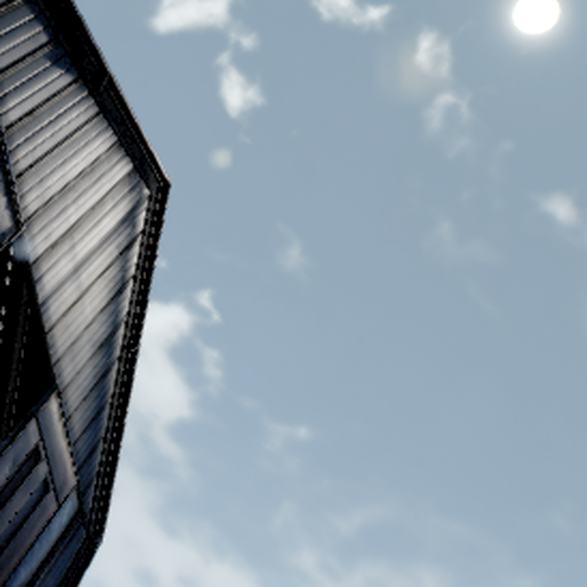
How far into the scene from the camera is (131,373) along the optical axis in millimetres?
22978

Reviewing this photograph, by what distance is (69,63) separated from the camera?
14840mm

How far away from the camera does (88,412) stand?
21.5 metres

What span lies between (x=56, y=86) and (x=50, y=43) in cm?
106

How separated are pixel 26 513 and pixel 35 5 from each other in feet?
46.9

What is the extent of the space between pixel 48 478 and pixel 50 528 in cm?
242

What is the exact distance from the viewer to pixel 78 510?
903 inches

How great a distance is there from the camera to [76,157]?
53.6 feet

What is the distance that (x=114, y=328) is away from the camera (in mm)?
21391

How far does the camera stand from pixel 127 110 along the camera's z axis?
57.1 ft

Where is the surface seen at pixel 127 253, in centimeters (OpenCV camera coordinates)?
(-534, -120, 2063)

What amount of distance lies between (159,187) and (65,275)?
4903 millimetres

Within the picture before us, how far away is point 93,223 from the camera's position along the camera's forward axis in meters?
18.1

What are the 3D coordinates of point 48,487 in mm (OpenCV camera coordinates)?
(-7534, 5772, 20199)

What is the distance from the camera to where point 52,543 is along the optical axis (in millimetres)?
21869

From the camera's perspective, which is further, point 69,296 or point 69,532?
point 69,532

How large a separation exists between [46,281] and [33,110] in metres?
4.71

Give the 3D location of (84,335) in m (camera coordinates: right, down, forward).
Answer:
(-6.35, 1.26, 19.66)

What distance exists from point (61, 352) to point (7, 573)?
6.51 m
